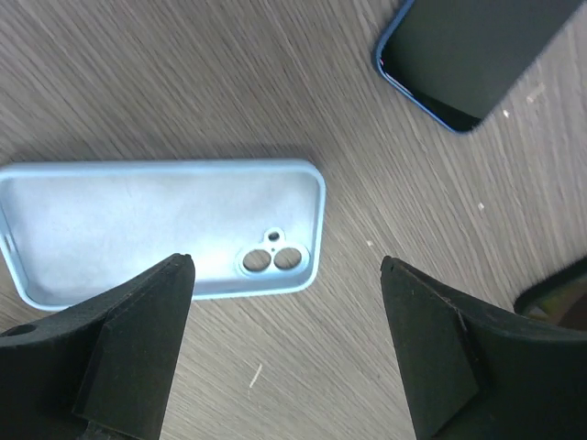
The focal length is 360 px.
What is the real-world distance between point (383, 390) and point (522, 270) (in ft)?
0.46

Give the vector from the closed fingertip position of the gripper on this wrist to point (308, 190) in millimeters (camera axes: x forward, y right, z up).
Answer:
(36, 11, 35)

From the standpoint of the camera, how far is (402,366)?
0.416 feet

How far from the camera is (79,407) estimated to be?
0.234 ft

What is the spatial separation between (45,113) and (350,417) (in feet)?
0.97

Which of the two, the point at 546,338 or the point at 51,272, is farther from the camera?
the point at 51,272

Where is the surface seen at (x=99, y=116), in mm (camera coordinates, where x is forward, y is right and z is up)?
(155, -85, 46)

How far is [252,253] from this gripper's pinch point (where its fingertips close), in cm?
5.7

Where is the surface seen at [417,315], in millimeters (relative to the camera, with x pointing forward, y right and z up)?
(111, 38, -29)

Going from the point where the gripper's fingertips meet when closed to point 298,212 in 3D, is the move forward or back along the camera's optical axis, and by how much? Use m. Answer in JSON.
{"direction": "forward", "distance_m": 0.042}

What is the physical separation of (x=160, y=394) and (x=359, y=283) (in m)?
0.14

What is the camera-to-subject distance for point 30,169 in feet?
0.51

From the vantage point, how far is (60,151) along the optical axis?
0.16 meters

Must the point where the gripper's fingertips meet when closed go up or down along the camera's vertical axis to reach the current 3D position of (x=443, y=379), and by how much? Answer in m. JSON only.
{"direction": "down", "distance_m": 0.023}

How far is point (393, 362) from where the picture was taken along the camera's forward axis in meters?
0.27

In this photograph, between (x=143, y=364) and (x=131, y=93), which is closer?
(x=143, y=364)

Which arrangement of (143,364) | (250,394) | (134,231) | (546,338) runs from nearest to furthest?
1. (546,338)
2. (143,364)
3. (134,231)
4. (250,394)

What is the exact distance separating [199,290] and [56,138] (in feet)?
0.33

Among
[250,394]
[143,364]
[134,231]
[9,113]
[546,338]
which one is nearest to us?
[546,338]

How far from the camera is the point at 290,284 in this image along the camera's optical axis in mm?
207

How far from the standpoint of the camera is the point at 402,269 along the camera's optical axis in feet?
0.42

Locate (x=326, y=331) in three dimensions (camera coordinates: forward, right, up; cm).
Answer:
(24.4, 2.2, -7.4)

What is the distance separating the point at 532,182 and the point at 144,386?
23.2cm

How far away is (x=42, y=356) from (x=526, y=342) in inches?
3.28

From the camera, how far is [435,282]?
114 mm

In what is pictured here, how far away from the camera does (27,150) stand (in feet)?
0.51

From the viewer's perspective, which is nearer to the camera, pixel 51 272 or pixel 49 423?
pixel 49 423
